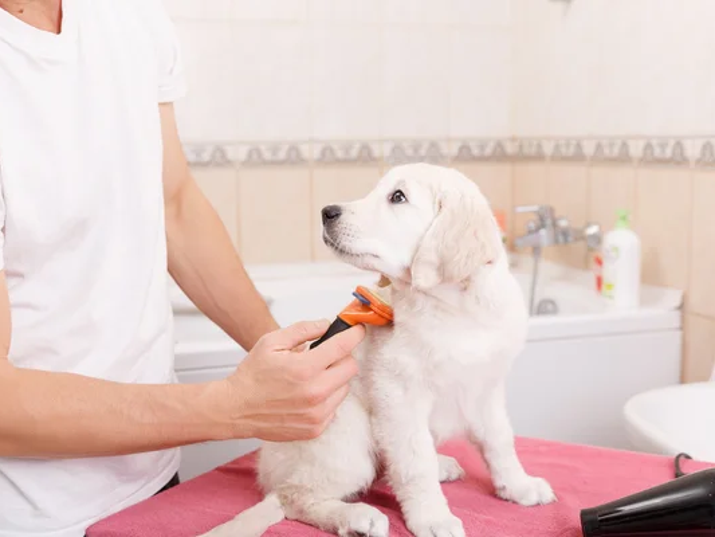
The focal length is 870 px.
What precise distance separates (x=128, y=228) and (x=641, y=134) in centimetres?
154

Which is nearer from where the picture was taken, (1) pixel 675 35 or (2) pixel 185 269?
(2) pixel 185 269

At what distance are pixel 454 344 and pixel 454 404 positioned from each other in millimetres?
97

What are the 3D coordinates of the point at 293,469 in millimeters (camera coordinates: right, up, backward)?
(-79, -247, -1076)

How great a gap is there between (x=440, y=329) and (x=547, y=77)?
1850mm

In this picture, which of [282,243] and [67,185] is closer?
[67,185]

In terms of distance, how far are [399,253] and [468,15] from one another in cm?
199

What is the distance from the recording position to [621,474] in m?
1.11

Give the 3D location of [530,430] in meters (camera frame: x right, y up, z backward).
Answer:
(0.41, -0.38, -2.08)

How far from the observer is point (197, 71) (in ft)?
8.68

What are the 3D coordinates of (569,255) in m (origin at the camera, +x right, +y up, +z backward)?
(0.64, 0.04, -2.64)

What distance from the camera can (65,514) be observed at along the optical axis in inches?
42.0

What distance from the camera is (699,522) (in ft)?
2.79

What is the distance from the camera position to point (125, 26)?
3.77 ft

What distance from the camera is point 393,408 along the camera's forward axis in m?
1.04

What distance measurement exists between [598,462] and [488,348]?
0.25 meters

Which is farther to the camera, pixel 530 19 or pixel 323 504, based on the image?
pixel 530 19

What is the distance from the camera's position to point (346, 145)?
2814mm

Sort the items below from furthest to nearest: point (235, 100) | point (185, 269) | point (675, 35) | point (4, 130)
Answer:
point (235, 100) > point (675, 35) > point (185, 269) > point (4, 130)

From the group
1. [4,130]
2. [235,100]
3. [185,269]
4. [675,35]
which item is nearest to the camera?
[4,130]

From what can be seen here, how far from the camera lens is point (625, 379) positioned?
2.13 meters

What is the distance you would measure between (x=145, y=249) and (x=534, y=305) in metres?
1.61

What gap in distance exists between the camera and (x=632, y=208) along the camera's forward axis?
2.31m
